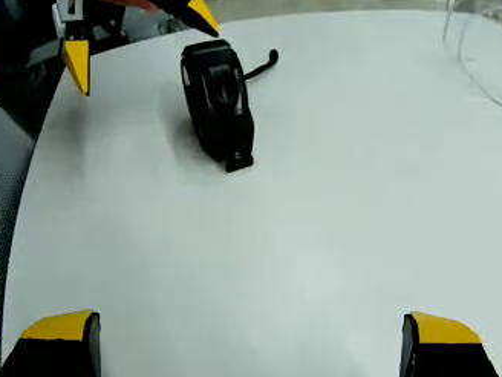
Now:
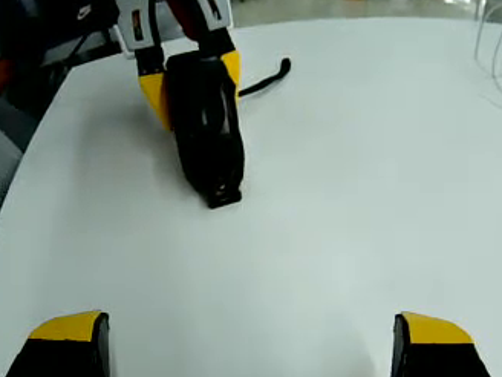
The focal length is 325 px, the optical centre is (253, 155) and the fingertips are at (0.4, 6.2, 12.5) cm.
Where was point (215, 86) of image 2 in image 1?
[230, 69]
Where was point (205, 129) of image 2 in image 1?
[223, 106]
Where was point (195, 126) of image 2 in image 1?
[214, 103]
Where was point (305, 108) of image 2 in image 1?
[289, 97]
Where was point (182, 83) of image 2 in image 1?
[198, 68]
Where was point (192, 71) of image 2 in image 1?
[207, 57]
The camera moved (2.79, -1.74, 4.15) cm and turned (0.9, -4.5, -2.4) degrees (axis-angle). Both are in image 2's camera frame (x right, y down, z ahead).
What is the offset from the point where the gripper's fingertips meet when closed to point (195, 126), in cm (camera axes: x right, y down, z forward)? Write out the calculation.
Same point in image 1: (214, 103)
Lens distortion: small
Without the rotation = (214, 103) rotated by (-0.9, 4.5, 2.4) degrees = (242, 107)
Parallax in x = 242 - 195 = 47 px
Pixels from centre = 242 - 253 = -11 px
Depth = (focal length * move right - pixels from centre * move ahead) / parallax = (325 * 2.79 - (-11) * 4.15) / 47 = (906.75 - (-45.65)) / 47 = 952.4 / 47 = 20.3 cm
Right of the camera = (x - centre x) * depth / focal length = (195 - 253) * 20.3 / 325 = -3.6 cm
Down from the camera = (y - centre y) * depth / focal length = (126 - 155) * 20.3 / 325 = -1.8 cm
Offset = (right, down, depth) - fingertips = (-3.6, -1.8, 20.3) - (0.4, 6.2, 12.5) = (-4.0, -8.0, 7.8) cm
If I closed now, would that point be between the fingertips? no
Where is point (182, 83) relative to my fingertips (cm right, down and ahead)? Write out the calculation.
Same point in image 1: (198, 68)
Lens distortion: small
Without the rotation = (198, 68) rotated by (-0.9, 4.5, 2.4) degrees = (228, 73)
Parallax in x = 228 - 182 = 46 px
Pixels from centre = 228 - 253 = -25 px
Depth = (focal length * move right - pixels from centre * move ahead) / parallax = (325 * 2.79 - (-25) * 4.15) / 46 = (906.75 - (-103.75)) / 46 = 1010.5 / 46 = 22.0 cm
Right of the camera ≈ -4.9 cm
Down from the camera ≈ -5.0 cm
Offset = (right, down, depth) - fingertips = (-4.9, -5.0, 22.0) - (0.4, 6.2, 12.5) = (-5.3, -11.2, 9.5) cm
If I closed now, would that point be between the fingertips? no
